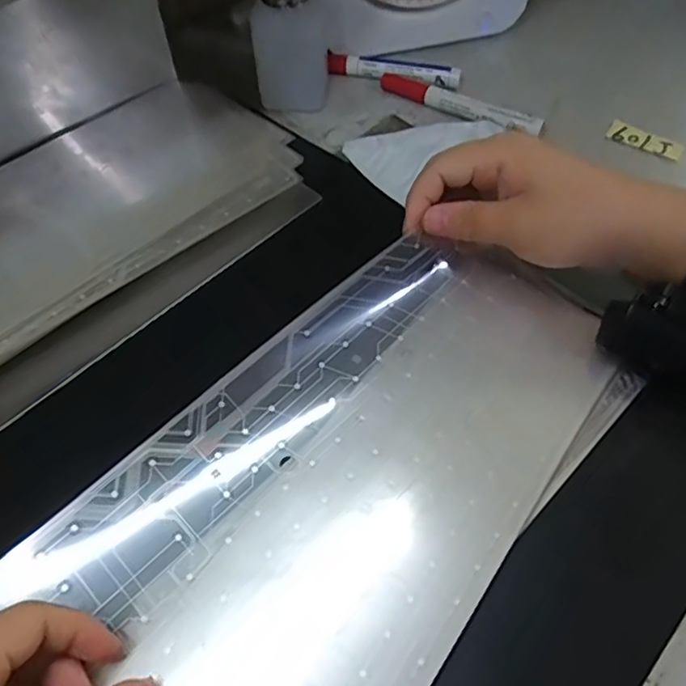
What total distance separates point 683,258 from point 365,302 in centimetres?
17.1

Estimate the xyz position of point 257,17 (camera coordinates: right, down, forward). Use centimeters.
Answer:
(-6.5, -24.7, 45.1)

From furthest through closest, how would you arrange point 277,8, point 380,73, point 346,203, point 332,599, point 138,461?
point 346,203 → point 380,73 → point 277,8 → point 138,461 → point 332,599

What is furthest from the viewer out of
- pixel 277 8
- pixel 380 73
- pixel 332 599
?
pixel 380 73

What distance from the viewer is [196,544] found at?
29.2cm

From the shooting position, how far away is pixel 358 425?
0.33 m

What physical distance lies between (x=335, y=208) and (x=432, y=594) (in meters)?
0.44

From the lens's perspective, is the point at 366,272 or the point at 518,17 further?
the point at 518,17

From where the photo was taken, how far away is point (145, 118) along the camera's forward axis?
19.34 inches

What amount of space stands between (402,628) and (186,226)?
278 mm

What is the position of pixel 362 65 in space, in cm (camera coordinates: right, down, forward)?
(1.7, -24.2, 51.8)

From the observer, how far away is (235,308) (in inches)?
25.81

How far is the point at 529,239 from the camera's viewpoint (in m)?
0.33

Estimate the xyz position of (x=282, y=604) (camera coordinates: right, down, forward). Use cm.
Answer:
(-2.8, 12.1, 27.5)

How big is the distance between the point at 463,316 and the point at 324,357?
9.1 cm

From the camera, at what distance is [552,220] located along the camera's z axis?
316 millimetres

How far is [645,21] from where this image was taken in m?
0.61

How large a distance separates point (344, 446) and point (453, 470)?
2.30 inches

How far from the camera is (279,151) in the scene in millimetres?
446

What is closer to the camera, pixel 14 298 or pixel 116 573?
pixel 116 573

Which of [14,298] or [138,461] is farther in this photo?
[14,298]

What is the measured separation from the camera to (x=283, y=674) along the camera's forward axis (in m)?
0.26

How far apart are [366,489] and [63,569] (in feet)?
0.49
